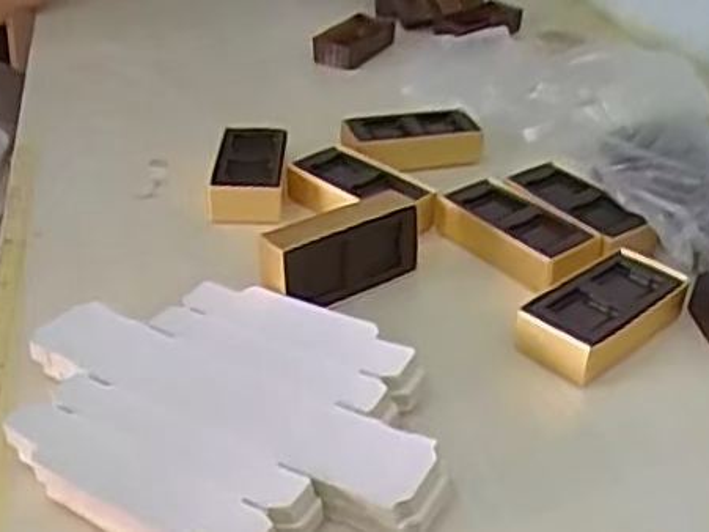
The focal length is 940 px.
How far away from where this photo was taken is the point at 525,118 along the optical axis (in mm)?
847

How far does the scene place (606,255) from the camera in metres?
0.666

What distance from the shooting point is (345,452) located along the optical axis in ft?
1.662

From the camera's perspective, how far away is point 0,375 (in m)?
0.576

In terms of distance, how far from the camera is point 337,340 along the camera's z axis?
56.5 cm

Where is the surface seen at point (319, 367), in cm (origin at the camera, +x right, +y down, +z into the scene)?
(-2.0, 5.9, 54.6)

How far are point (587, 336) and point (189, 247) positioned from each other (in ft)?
1.239

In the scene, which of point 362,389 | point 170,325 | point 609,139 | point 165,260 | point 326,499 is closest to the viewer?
point 326,499

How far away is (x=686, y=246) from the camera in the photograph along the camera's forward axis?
0.661 meters

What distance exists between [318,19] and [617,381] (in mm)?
611

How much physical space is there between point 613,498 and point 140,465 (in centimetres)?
25.2

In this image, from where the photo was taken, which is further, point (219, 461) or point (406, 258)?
point (406, 258)

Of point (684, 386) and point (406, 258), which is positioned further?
point (406, 258)

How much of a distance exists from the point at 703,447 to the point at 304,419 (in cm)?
22.1

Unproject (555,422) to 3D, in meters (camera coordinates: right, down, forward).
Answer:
(0.119, 0.093, 0.555)

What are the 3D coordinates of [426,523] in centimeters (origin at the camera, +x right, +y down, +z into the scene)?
(3.6, 12.8, 46.6)

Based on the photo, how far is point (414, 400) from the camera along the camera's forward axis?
550 millimetres

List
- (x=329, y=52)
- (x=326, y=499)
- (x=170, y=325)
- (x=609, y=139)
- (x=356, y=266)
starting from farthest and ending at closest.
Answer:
(x=329, y=52) > (x=609, y=139) > (x=356, y=266) > (x=170, y=325) > (x=326, y=499)

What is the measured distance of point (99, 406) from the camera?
1.719ft

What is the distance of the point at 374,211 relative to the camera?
0.666 metres

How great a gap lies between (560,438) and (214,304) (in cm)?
22.9

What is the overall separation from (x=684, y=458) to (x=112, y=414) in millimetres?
315

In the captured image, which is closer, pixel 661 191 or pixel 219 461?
pixel 219 461
